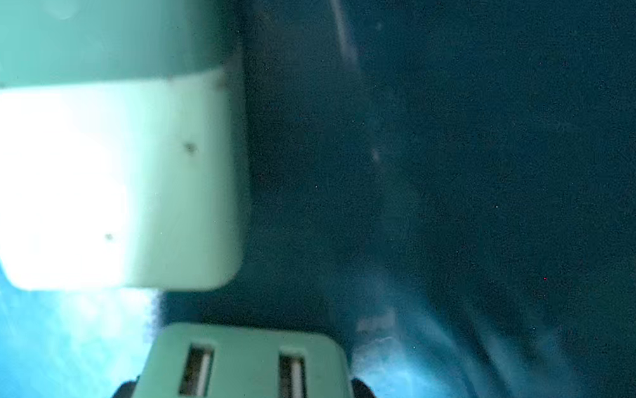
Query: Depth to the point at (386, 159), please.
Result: The depth is 0.087 meters.
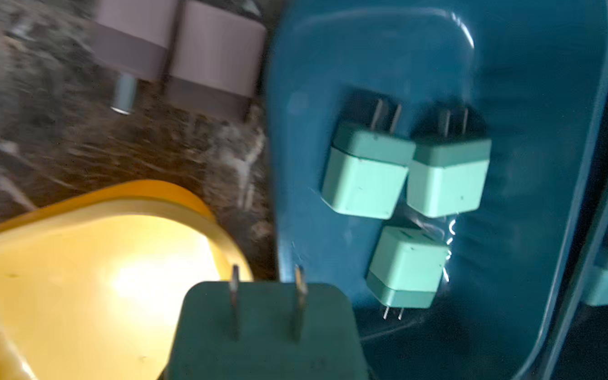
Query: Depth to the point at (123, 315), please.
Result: The depth is 0.178 meters.
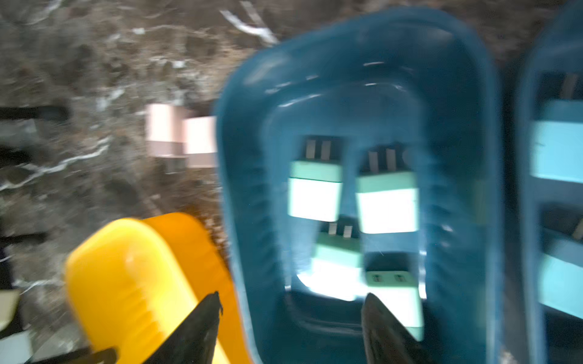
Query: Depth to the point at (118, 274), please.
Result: The depth is 0.254 meters.
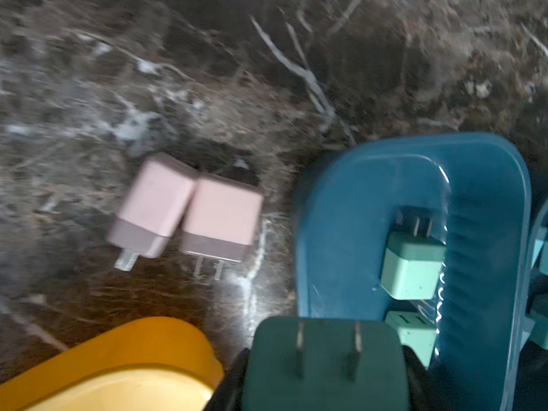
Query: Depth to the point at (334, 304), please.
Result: The depth is 0.236 meters.
